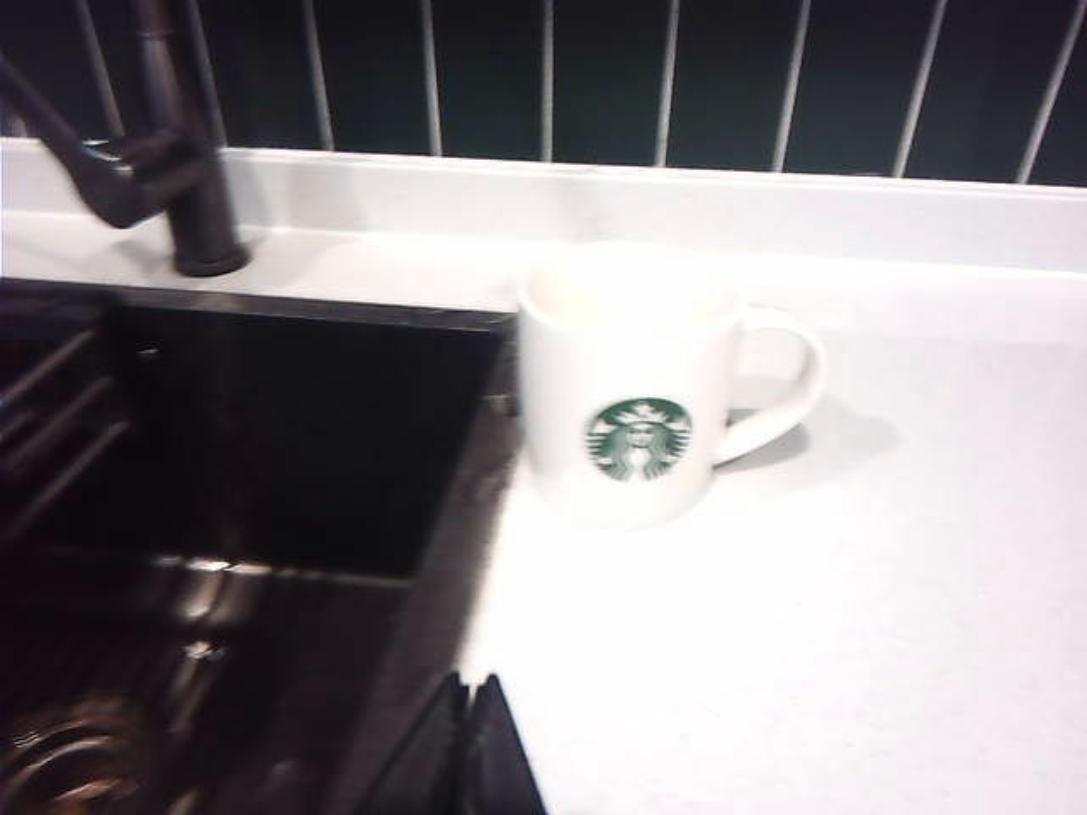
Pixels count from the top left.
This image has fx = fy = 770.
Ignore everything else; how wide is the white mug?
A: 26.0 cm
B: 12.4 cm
B
